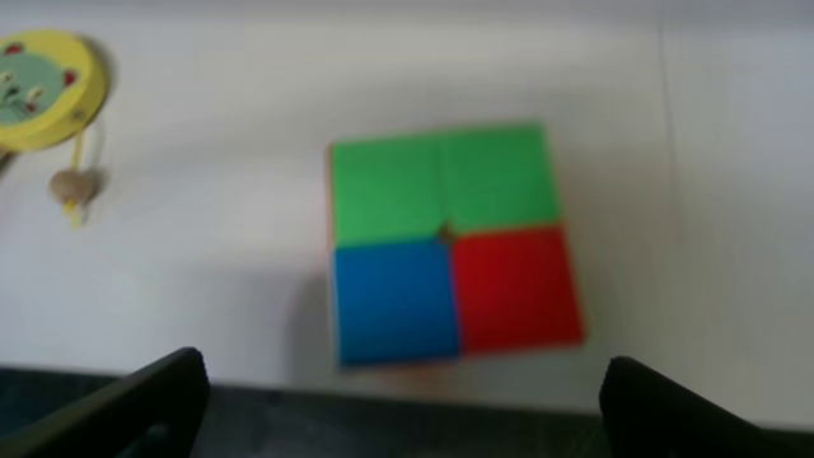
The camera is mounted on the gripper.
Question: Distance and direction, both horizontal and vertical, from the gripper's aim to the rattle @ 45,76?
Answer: Left by 13.2 centimeters, then up by 5.3 centimeters.

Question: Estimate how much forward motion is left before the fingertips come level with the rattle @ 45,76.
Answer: 8.3 centimeters.

